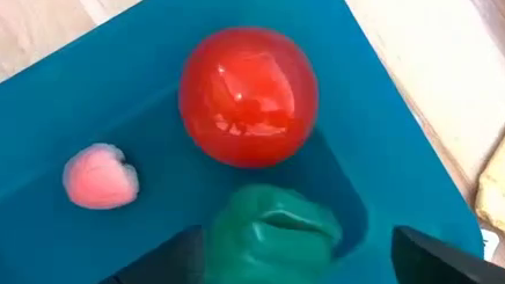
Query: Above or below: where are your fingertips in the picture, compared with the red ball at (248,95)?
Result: below
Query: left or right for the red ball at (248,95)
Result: left
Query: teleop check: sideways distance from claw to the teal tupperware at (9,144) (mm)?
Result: left: 125 mm
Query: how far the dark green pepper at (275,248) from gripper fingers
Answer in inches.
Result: 0.9 in
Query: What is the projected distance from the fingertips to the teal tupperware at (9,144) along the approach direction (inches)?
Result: 2.5 in
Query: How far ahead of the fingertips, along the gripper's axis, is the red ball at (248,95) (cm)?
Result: 3.3 cm
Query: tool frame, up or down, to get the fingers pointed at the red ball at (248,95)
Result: up
